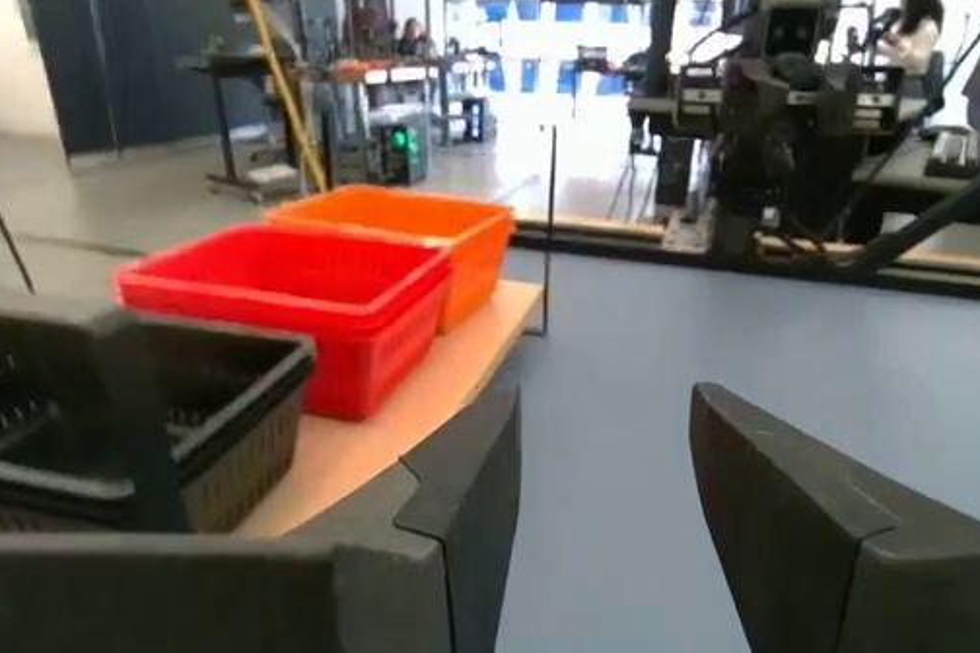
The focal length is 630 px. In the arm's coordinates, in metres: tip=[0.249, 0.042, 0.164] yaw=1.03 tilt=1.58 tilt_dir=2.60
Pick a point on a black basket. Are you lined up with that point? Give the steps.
Black basket: at (37, 397)
Spot straight below the gripper: below the image
Offset right in the image: about -0.251 m
Offset up in the image: about 0.168 m
Image right, in the arm's axes = (cos(yaw), sin(yaw)) = (cos(1.03), sin(1.03)) = (0.515, 0.857)
Image up, in the arm's axes = (-sin(yaw), cos(yaw)) = (-0.857, 0.515)
Move = offset right * image right + offset up * image up = -0.251 * (0.515, 0.857) + 0.168 * (-0.857, 0.515) = (-0.273, -0.129) m
Target = tip + move = (0.249, 0.042) + (-0.273, -0.129) = (-0.024, -0.087) m
Distance to move = sqrt((-0.273)^2 + (-0.129)^2) = 0.302 m
Lined up (within 0.02 m)? 0.302 >= 0.02, so no
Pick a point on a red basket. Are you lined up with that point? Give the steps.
Red basket: at (343, 286)
Spot straight below the gripper: below the image
Offset right in the image: about -0.146 m
Offset up in the image: about 0.305 m
Image right, in the arm's axes = (cos(yaw), sin(yaw)) = (cos(1.03), sin(1.03)) = (0.515, 0.857)
Image up, in the arm's axes = (-sin(yaw), cos(yaw)) = (-0.857, 0.515)
Move = offset right * image right + offset up * image up = -0.146 * (0.515, 0.857) + 0.305 * (-0.857, 0.515) = (-0.337, 0.032) m
Target = tip + move = (0.249, 0.042) + (-0.337, 0.032) = (-0.088, 0.074) m
Distance to move = sqrt((-0.337)^2 + 0.032^2) = 0.339 m
Lined up (within 0.02 m)? 0.339 >= 0.02, so no
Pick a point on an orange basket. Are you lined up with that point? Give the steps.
Orange basket: at (391, 212)
Spot straight below the gripper: below the image
Offset right in the image: about -0.135 m
Offset up in the image: about 0.406 m
Image right, in the arm's axes = (cos(yaw), sin(yaw)) = (cos(1.03), sin(1.03)) = (0.515, 0.857)
Image up, in the arm's axes = (-sin(yaw), cos(yaw)) = (-0.857, 0.515)
Move = offset right * image right + offset up * image up = -0.135 * (0.515, 0.857) + 0.406 * (-0.857, 0.515) = (-0.417, 0.093) m
Target = tip + move = (0.249, 0.042) + (-0.417, 0.093) = (-0.168, 0.135) m
Distance to move = sqrt((-0.417)^2 + 0.093^2) = 0.427 m
Lined up (within 0.02 m)? 0.427 >= 0.02, so no
